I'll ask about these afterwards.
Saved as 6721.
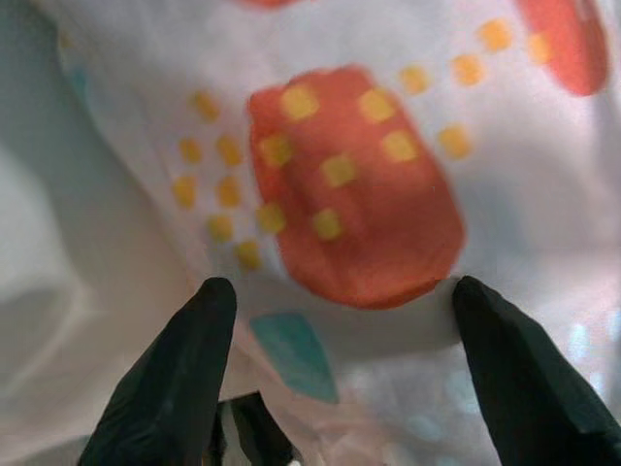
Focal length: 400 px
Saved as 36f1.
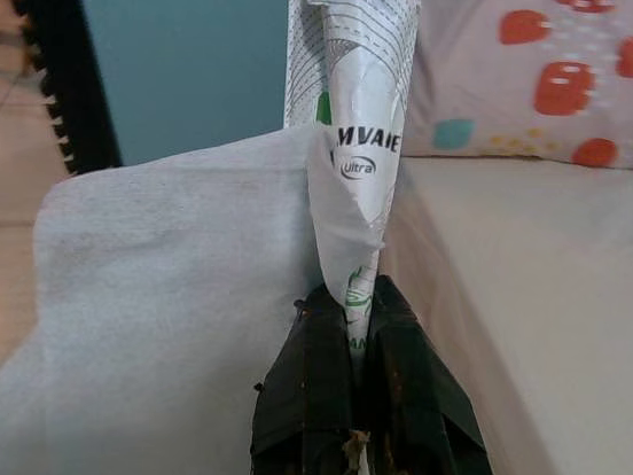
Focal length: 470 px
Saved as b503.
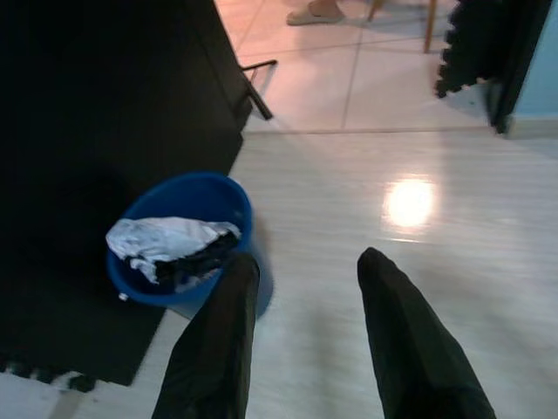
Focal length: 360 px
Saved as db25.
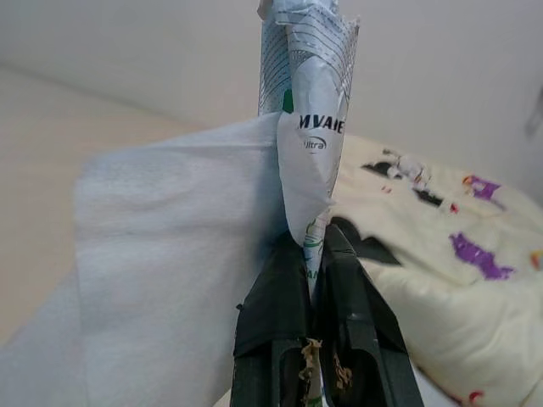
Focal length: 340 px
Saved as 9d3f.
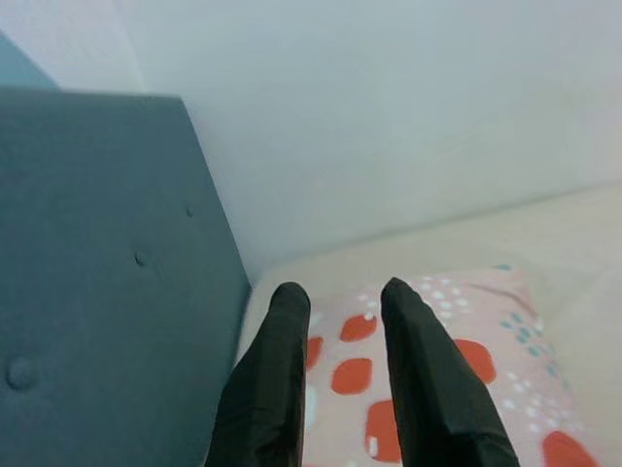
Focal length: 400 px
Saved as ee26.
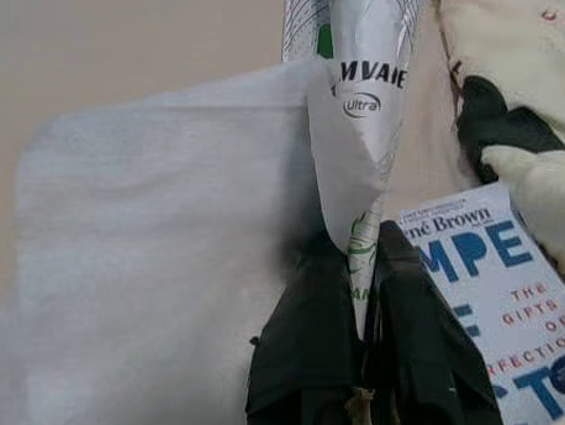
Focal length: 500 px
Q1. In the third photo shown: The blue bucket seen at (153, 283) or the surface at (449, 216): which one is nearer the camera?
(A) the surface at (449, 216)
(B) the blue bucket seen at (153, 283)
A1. B

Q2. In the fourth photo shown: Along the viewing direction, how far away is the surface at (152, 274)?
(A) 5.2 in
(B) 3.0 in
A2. B

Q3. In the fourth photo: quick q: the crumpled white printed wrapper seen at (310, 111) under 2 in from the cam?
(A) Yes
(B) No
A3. B

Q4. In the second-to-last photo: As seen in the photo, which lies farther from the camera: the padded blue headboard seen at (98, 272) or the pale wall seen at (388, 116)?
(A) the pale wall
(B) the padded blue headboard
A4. A

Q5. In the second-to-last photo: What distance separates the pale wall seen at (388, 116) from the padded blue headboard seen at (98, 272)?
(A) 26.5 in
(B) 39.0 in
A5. A

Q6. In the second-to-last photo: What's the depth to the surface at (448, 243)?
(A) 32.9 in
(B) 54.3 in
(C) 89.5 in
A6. A

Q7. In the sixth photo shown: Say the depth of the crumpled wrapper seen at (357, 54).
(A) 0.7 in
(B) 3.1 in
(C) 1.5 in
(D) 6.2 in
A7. B

